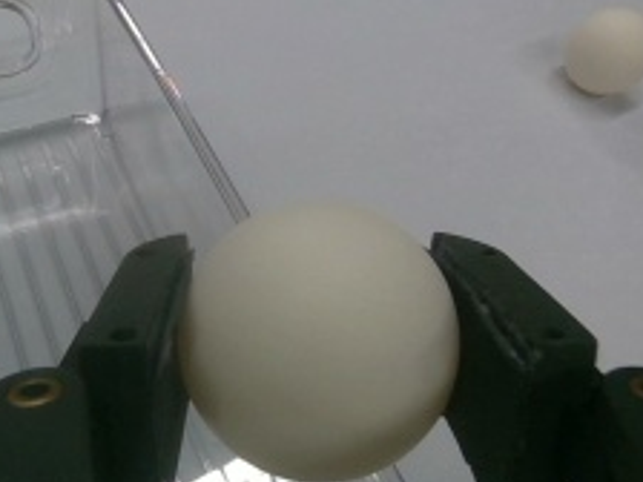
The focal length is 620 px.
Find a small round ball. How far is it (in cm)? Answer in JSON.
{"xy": [615, 38], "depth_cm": 28.0}
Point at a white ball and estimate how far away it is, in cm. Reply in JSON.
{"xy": [320, 319], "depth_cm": 6.8}
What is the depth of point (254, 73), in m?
0.29
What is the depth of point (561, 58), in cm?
32.1
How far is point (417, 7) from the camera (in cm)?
33.6
